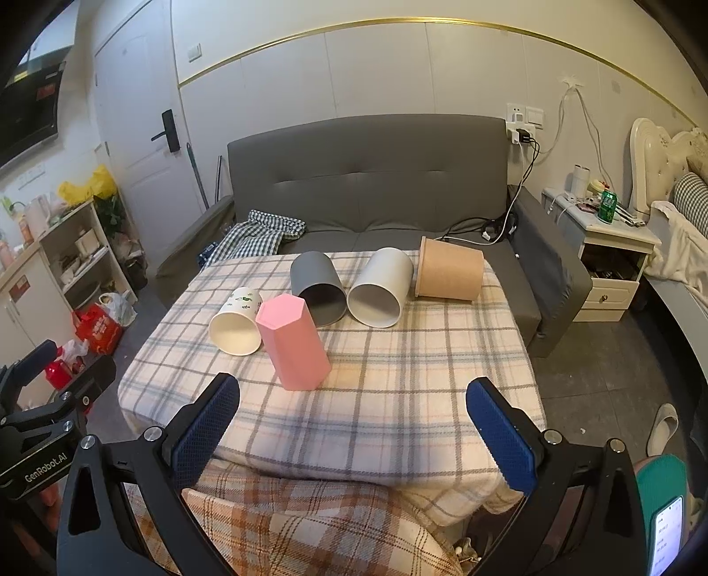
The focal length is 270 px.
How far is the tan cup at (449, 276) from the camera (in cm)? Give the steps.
Physical span ≈ 7.5 cm
Edges: (447, 299), (453, 244)
Span in the image = √((453 - 447)² + (299 - 244)²) = 55 px
Depth = focal length · physical span / span in the image = 270 · 7.5 / 55 = 36.8 cm
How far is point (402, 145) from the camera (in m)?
0.866
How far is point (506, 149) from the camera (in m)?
0.781
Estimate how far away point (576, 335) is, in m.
0.846
